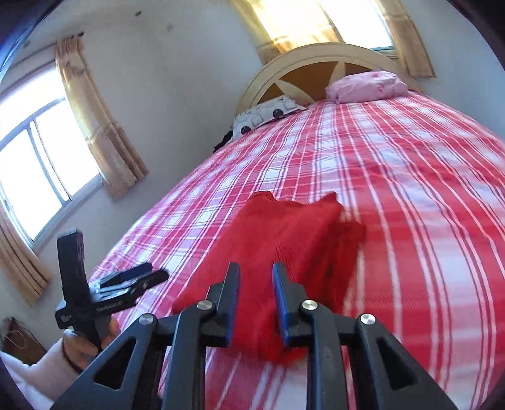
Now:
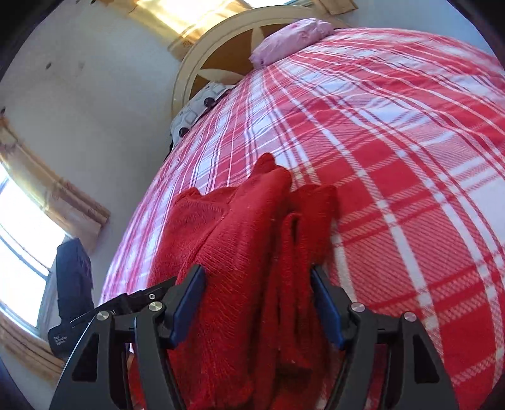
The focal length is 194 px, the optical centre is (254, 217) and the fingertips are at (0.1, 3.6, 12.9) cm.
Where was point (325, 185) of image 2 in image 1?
[363, 225]
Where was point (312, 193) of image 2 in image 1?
[354, 227]
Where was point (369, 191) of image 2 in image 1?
[385, 237]
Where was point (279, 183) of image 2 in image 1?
[335, 213]
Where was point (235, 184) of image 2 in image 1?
[300, 201]
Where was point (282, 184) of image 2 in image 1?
[337, 215]
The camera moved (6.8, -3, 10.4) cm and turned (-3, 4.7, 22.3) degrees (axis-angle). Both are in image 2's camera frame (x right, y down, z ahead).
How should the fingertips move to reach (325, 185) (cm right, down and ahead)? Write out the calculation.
Same point in image 1: (363, 225)
Lens distortion: too large to triangulate
Estimated depth ≈ 15.0 cm
Right of the camera ≈ 5.8 cm
Down from the camera ≈ -2.5 cm
Offset = (right, down, depth) − fingertips = (5.8, -2.5, 15.0) − (0.1, 3.6, 12.9) = (5.7, -6.1, 2.1) cm
Would closing now pinch that exact spot? no
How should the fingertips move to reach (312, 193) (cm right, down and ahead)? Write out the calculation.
Same point in image 1: (354, 227)
Lens distortion: too large to triangulate
Estimated depth ≈ 15.0 cm
Right of the camera = (x − centre x) × depth / focal length = (312 − 254) × 15.0 / 194 = 4.5 cm
Down from the camera = (y − centre y) × depth / focal length = (193 − 217) × 15.0 / 194 = -1.9 cm
Offset = (right, down, depth) − fingertips = (4.5, -1.9, 15.0) − (0.1, 3.6, 12.9) = (4.4, -5.5, 2.1) cm
Would closing now pinch that exact spot? no
